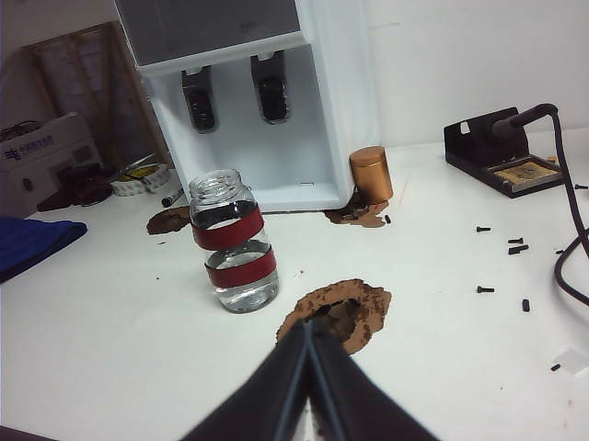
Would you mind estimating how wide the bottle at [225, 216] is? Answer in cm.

Just about 5.6 cm.

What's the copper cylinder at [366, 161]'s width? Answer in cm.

4.3 cm wide.

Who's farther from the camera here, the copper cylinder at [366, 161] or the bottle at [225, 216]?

The copper cylinder is the more distant one.

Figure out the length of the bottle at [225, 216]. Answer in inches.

5.3 in end to end.

